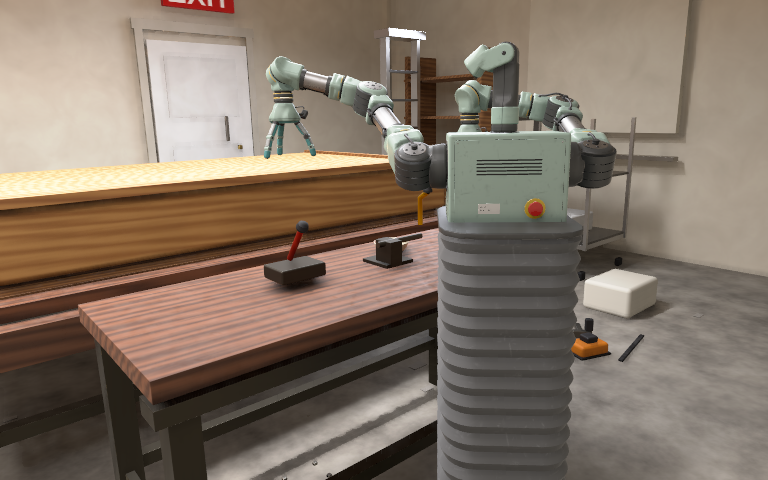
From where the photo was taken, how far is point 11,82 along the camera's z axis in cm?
488.8

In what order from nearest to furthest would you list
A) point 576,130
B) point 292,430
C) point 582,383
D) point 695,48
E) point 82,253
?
point 576,130, point 82,253, point 292,430, point 582,383, point 695,48

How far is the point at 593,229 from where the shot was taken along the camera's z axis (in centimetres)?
510.7

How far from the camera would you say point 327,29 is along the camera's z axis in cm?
694.2

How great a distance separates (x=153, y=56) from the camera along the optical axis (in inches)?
218.52

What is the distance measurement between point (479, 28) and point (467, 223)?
5860 millimetres

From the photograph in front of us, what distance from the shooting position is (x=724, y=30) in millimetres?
4580

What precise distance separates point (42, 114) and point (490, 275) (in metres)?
5.354

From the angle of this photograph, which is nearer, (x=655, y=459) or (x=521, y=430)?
(x=521, y=430)

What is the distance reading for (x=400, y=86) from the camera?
765.2 cm

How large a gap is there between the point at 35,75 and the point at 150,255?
3743 millimetres

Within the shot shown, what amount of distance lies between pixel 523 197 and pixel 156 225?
1.763 metres

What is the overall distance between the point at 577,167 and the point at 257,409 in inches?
62.01

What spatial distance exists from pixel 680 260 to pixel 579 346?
2635 millimetres

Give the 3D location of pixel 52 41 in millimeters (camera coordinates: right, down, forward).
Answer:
(-3091, -1851, 5040)

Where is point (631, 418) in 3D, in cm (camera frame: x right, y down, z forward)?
(116.6, 84.1, 254.8)

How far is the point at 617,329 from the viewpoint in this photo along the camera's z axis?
3582 millimetres

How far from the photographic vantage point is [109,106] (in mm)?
5440

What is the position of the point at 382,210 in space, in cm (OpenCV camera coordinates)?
(-0.9, -17.8, 325.8)

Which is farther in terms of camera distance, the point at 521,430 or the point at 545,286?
the point at 521,430

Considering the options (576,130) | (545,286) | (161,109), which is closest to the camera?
(545,286)

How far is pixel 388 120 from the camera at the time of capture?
147.2cm

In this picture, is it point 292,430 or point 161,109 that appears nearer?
point 292,430
